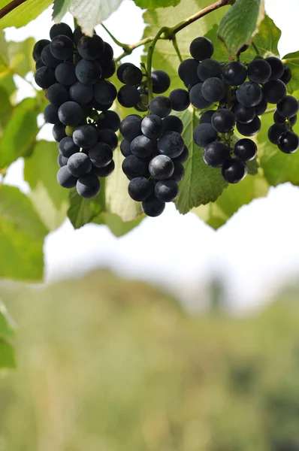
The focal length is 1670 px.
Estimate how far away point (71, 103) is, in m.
1.199
